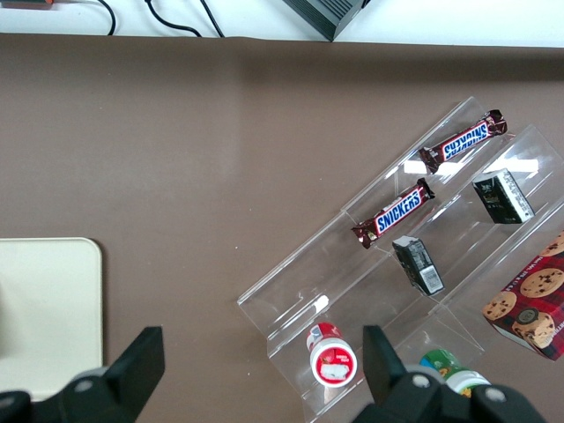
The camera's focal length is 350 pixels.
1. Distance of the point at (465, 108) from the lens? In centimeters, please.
~62.0 centimeters.
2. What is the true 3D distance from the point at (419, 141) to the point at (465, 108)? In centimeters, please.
~10.2 centimeters.
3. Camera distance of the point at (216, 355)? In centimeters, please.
~60.2 centimeters.
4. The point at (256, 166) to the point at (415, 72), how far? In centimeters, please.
~32.8 centimeters.
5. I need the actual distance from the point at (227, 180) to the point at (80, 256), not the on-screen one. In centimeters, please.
~27.6 centimeters.
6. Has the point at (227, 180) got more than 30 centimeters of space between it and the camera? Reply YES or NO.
YES.
